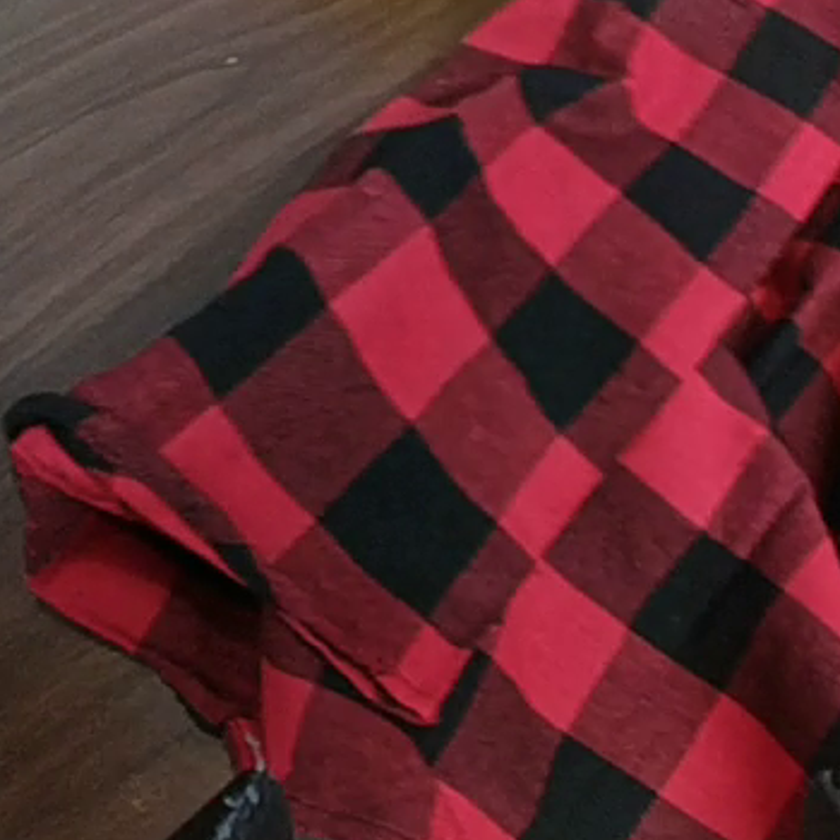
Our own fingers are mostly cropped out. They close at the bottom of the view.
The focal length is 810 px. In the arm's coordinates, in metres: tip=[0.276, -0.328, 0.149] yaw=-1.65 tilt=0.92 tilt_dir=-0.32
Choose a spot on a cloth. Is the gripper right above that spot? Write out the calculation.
Cloth: at (493, 510)
Going straight down, the gripper lands at: (425, 794)
Offset right in the image ~ 0.018 m
Offset up in the image ~ 0.079 m
Image right, in the arm's axes = (cos(yaw), sin(yaw)) = (cos(-1.65), sin(-1.65)) = (-0.079, -0.997)
Image up, in the arm's axes = (-sin(yaw), cos(yaw)) = (0.997, -0.079)
Move = offset right * image right + offset up * image up = 0.018 * (-0.079, -0.997) + 0.079 * (0.997, -0.079) = (0.077, -0.024) m
Goal = tip + move = (0.276, -0.328) + (0.077, -0.024) = (0.353, -0.352) m
Distance to move = sqrt(0.077**2 + (-0.024)**2) = 0.081 m
Lined up (within 0.02 m)? 0.081 >= 0.02, so no
